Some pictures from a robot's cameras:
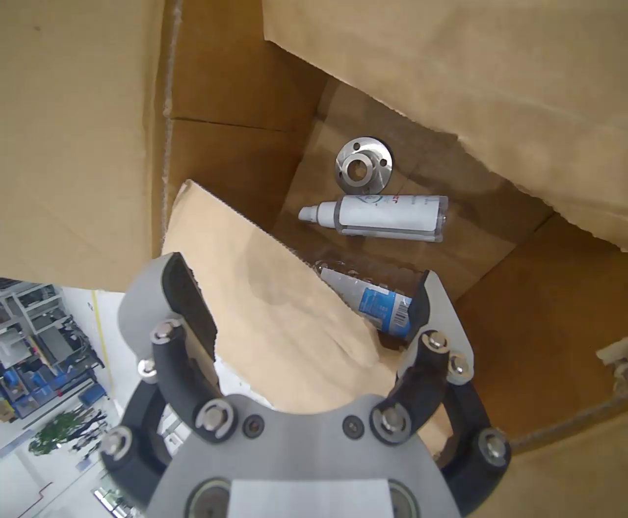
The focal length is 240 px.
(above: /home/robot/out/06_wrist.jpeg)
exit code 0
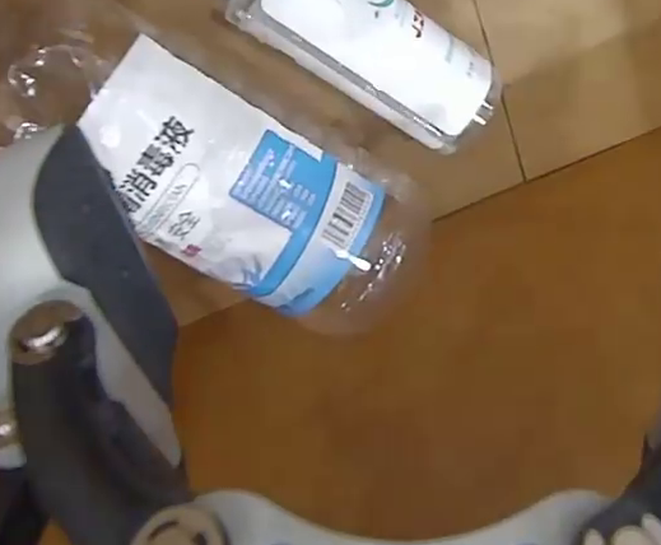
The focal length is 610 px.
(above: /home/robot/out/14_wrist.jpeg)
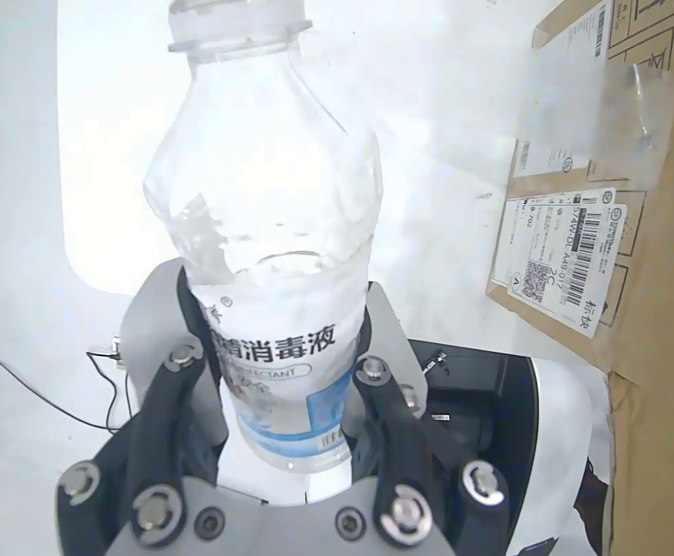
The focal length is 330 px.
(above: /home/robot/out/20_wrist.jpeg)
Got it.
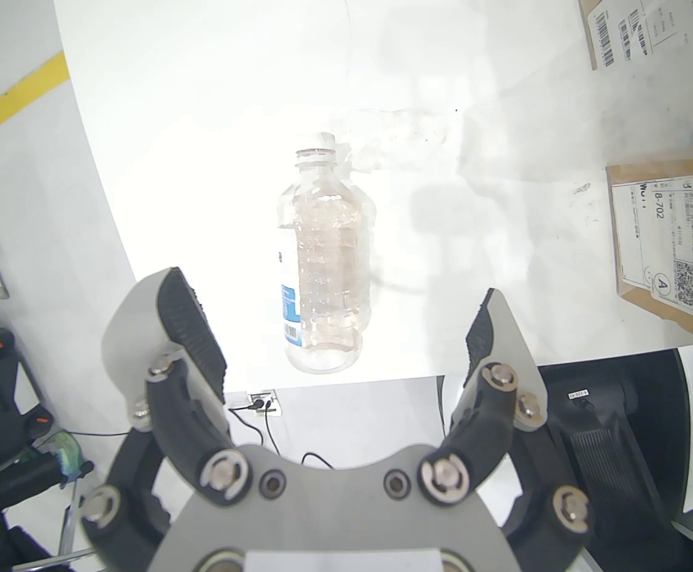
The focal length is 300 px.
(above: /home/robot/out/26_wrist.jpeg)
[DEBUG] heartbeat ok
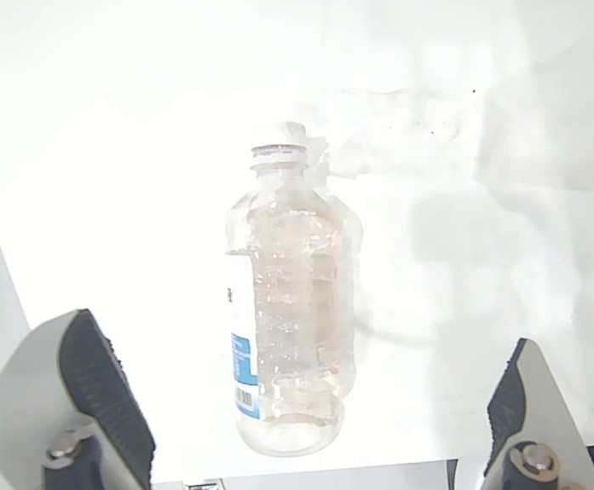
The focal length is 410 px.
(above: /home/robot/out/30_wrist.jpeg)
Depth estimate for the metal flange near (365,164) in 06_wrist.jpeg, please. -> That's 212 mm.
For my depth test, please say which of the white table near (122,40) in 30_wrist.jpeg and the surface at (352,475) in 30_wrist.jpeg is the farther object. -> The surface at (352,475) in 30_wrist.jpeg, by depth.
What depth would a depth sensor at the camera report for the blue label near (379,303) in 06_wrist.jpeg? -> I'd say 208 mm.
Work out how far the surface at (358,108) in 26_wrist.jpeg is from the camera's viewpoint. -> 231 mm, roughly.
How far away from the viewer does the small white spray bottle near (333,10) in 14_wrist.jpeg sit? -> The depth is 191 mm.
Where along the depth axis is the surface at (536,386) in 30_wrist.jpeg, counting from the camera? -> 97 mm, roughly.
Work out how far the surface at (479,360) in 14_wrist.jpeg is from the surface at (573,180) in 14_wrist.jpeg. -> About 97 mm, straight-line.
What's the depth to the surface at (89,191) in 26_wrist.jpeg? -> 964 mm from the camera.
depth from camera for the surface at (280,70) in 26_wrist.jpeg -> Looks like 231 mm.
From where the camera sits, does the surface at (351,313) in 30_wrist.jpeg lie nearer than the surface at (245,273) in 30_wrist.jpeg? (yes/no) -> no
